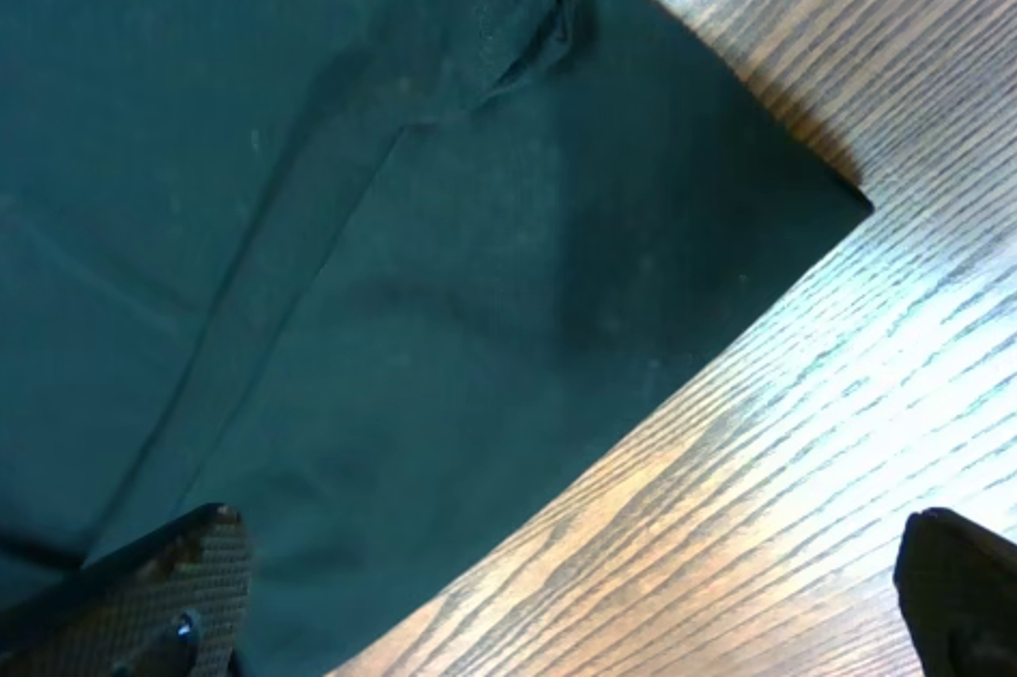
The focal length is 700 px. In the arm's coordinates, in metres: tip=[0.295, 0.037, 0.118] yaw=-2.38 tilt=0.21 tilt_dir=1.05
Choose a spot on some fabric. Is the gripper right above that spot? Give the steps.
Fabric: at (355, 203)
Where the gripper would land: (662, 206)
Offset right in the picture ≈ -0.100 m
Offset up in the picture ≈ -0.008 m
Picture right, in the arm's axes = (cos(yaw), sin(yaw)) = (cos(-2.38), sin(-2.38)) = (-0.724, -0.690)
Picture up, in the arm's axes = (-sin(yaw), cos(yaw)) = (0.690, -0.724)
Move = offset right · picture right + offset up · picture up = -0.100 · (-0.724, -0.690) + (-0.008) · (0.690, -0.724) = (0.067, 0.075) m
Goal = tip + move = (0.295, 0.037) + (0.067, 0.075) = (0.362, 0.112) m
Distance to move = √(0.067² + 0.075²) = 0.101 m
Lined up (within 0.02 m)? 0.101 ≥ 0.02, so no
